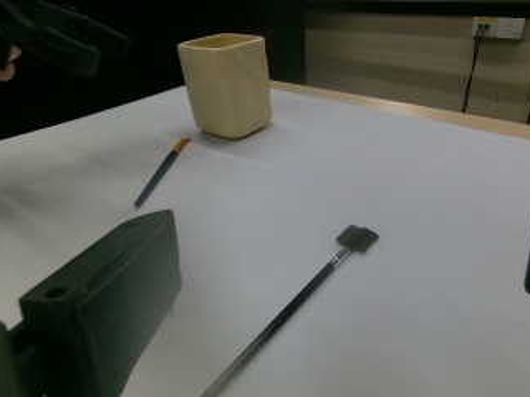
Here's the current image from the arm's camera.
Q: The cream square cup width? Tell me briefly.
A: It measures about 10.1cm.
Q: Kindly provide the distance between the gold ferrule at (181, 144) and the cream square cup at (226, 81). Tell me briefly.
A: Best guess: 9.6cm.
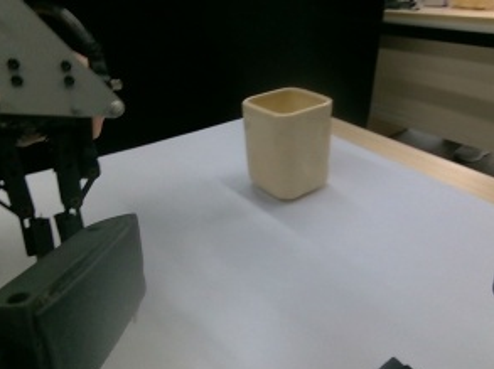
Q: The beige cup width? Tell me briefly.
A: It measures about 9.7cm.
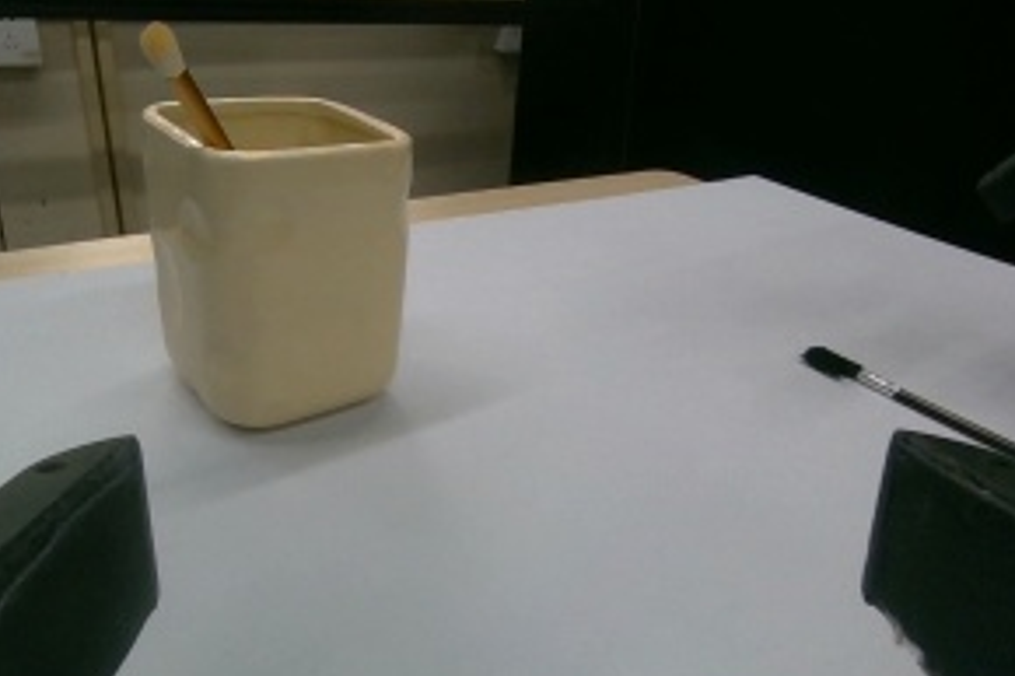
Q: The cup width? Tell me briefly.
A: It measures about 9.3cm.
